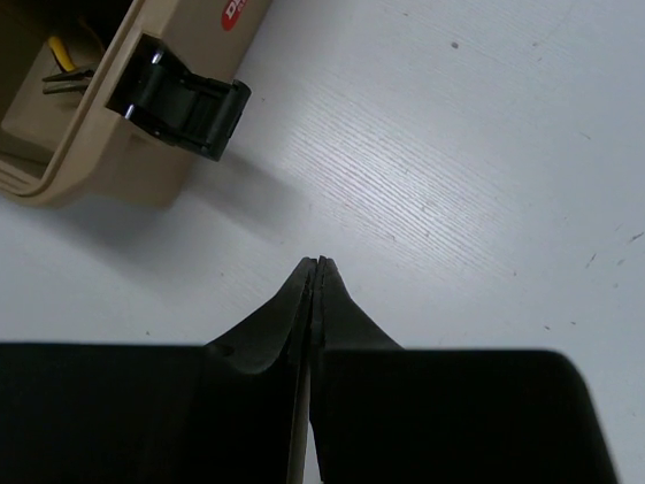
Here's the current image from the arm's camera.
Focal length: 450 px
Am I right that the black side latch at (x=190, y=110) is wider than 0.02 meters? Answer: Yes.
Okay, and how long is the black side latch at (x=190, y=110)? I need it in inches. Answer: 2.8
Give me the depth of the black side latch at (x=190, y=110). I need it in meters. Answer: 0.298
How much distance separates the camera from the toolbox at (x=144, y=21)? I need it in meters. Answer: 0.259
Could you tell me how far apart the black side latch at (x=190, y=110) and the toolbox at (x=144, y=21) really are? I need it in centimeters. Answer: 6.0
